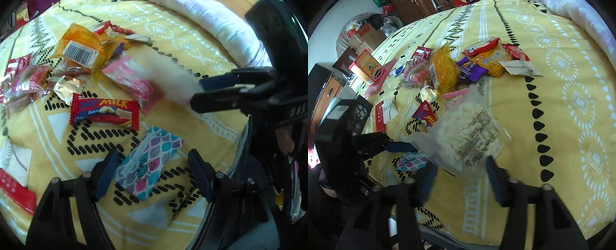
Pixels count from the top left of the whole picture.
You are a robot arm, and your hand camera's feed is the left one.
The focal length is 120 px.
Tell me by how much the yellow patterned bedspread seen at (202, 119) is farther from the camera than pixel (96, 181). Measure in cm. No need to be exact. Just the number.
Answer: 7
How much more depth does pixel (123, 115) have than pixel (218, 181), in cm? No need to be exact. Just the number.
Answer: 5
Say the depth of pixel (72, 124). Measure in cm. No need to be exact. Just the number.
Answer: 10
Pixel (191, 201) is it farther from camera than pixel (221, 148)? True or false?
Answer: false
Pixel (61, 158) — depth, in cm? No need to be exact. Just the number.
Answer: 9
